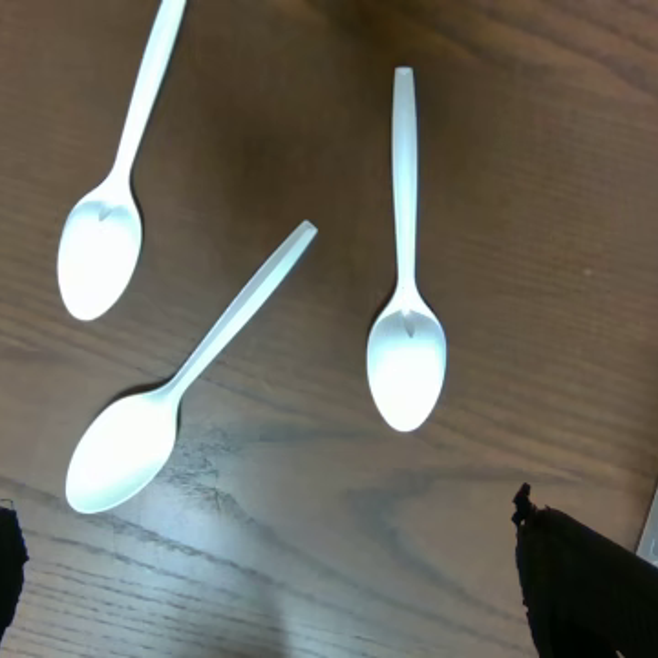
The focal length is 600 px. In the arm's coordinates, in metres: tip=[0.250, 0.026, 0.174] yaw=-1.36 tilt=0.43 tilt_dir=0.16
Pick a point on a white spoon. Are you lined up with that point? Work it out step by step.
White spoon: pixel (408, 339)
Spot straight below the gripper: (252, 391)
Gap right in the picture ≈ 0.073 m
Gap up in the picture ≈ 0.026 m
Picture right, in the arm's axes = (cos(yaw), sin(yaw)) = (cos(-1.36), sin(-1.36)) = (0.209, -0.978)
Picture up, in the arm's axes = (-sin(yaw), cos(yaw)) = (0.978, 0.209)
Move = gap right × picture right + gap up × picture up = 0.073 × (0.209, -0.978) + 0.026 × (0.978, 0.209) = (0.041, -0.066) m
Goal = tip + move = (0.250, 0.026) + (0.041, -0.066) = (0.291, -0.040) m
Distance to move = √(0.041² + (-0.066)²) = 0.078 m
Lined up (within 0.02 m)? 0.078 ≥ 0.02, so no
